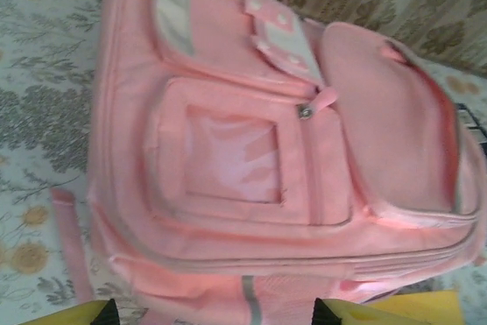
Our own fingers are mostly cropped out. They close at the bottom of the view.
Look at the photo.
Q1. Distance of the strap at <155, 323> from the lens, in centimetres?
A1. The distance from the camera to the strap at <155, 323> comes out to 30.4 centimetres.

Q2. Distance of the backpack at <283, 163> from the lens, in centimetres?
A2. The distance from the camera to the backpack at <283, 163> comes out to 25.8 centimetres.

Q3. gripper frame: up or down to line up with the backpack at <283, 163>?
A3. For pointing at the backpack at <283, 163>, the required vertical shift in the end effector's frame is down.

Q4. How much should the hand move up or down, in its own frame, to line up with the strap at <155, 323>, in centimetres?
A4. To line the gripper up with the strap at <155, 323> in its own frame, it must move 16.8 centimetres down.

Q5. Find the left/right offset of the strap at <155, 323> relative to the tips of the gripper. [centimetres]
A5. The off-center distance of the strap at <155, 323> from the gripper centerline is 5.1 centimetres to the left.

